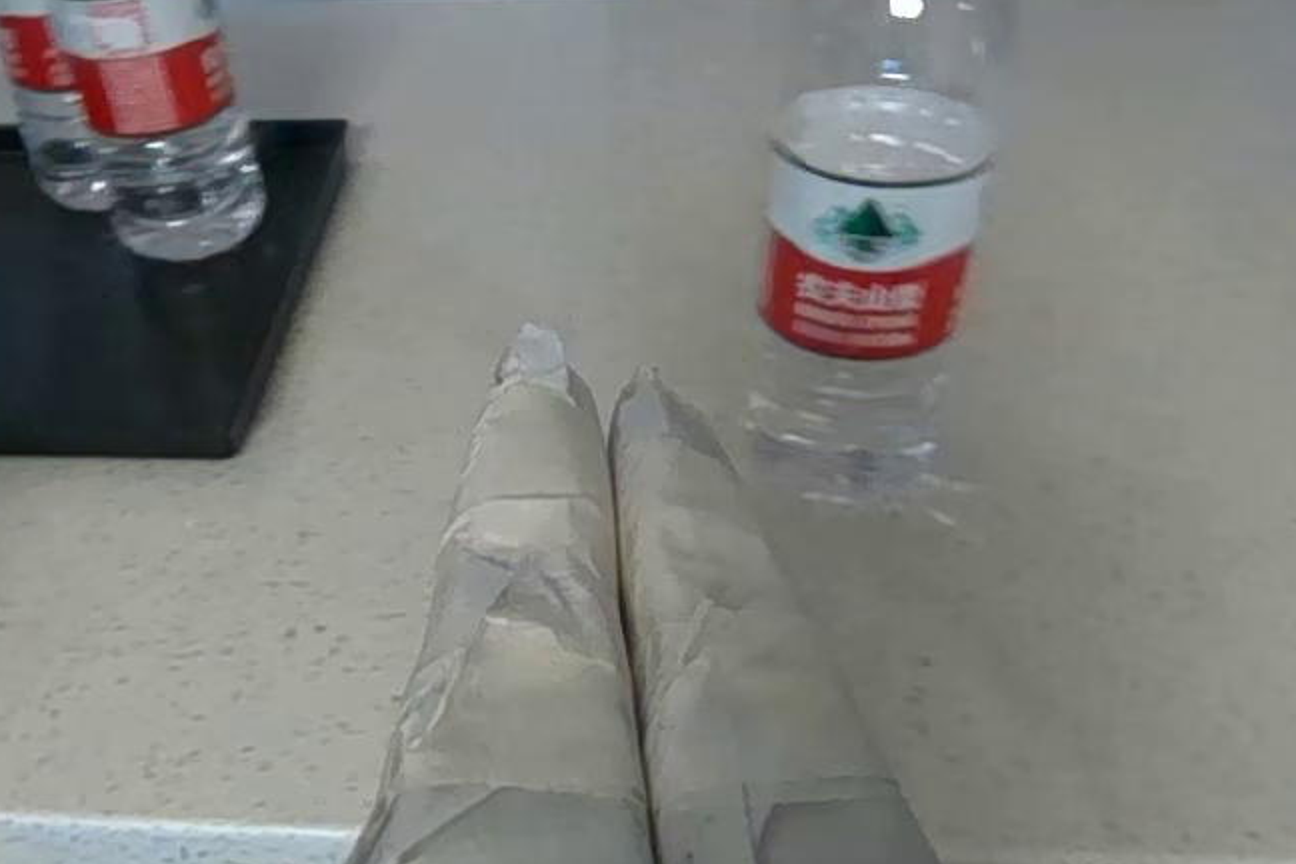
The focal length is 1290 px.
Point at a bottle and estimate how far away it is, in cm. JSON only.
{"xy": [881, 139], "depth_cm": 33.6}
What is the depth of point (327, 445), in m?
0.455
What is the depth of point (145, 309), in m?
0.521
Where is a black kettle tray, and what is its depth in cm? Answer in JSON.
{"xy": [11, 343], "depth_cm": 50.7}
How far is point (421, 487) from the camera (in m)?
0.436
